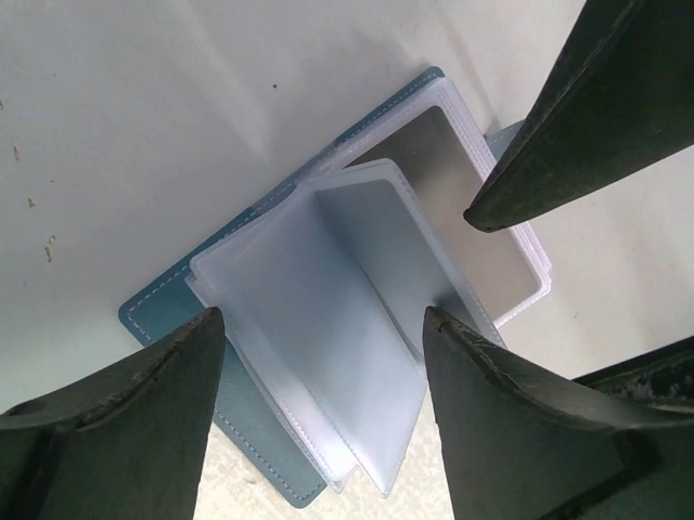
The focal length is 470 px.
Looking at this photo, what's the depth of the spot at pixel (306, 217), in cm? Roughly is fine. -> 16 cm
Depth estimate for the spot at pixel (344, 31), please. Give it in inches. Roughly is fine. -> 7 in
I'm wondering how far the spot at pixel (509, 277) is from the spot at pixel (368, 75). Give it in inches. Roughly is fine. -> 4 in
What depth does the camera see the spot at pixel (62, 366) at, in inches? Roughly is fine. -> 6 in
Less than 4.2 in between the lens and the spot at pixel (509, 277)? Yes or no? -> no
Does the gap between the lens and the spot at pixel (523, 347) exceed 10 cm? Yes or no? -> yes
